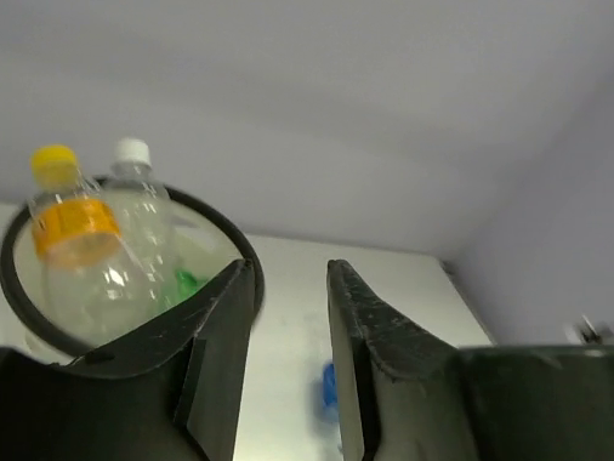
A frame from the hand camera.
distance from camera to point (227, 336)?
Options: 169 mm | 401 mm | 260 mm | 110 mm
110 mm
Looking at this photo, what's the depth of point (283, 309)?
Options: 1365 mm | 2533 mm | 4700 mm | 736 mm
736 mm
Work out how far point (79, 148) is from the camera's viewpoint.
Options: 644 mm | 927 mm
644 mm
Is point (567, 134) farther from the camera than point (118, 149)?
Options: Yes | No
Yes
